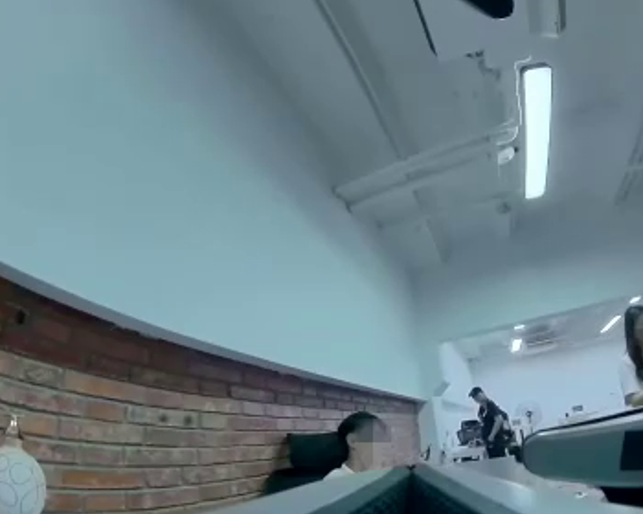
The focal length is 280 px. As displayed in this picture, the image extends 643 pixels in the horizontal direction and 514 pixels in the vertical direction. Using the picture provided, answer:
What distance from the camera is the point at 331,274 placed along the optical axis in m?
1.70

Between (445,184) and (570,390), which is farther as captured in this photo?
(570,390)

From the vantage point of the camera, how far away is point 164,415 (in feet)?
2.52

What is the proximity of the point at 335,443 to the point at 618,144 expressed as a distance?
3.55 meters

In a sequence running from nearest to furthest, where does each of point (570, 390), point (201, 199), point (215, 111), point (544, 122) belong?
1. point (201, 199)
2. point (215, 111)
3. point (544, 122)
4. point (570, 390)

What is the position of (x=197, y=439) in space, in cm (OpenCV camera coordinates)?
(-44.9, 56.2, 80.6)

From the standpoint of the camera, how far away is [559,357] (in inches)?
153.19

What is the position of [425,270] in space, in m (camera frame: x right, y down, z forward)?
(1.298, 0.141, 3.398)

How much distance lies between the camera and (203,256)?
3.229ft

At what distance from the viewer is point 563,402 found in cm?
342.5

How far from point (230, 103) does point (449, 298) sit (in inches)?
111.61

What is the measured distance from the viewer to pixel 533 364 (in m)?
4.12

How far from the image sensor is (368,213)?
8.682 feet

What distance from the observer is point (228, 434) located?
35.53 inches

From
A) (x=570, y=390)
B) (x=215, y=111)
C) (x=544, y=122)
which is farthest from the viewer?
(x=570, y=390)

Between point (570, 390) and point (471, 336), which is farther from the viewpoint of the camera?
point (570, 390)

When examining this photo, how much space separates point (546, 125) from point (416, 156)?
93.4 centimetres

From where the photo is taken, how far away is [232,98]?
1.37 m

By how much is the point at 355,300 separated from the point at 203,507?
143.7cm

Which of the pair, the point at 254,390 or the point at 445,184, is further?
the point at 445,184

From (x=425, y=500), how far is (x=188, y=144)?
124.8cm

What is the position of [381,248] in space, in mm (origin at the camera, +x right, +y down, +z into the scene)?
(562, -91, 2685)

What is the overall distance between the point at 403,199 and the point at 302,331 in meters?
1.75
